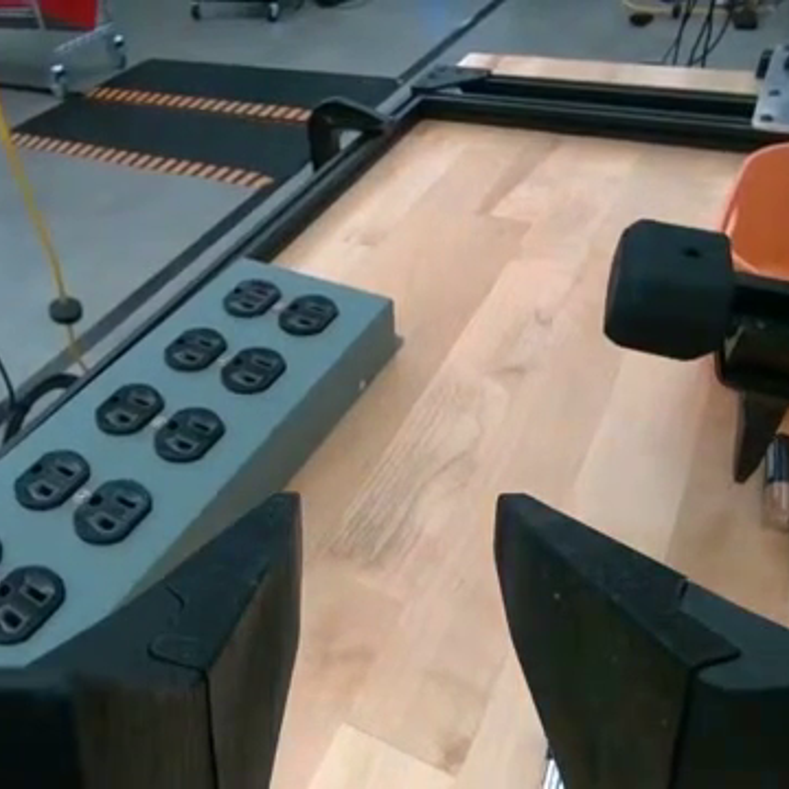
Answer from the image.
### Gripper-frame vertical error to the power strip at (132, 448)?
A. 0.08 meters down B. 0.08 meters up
A

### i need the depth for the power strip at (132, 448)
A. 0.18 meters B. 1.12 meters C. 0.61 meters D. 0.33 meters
D

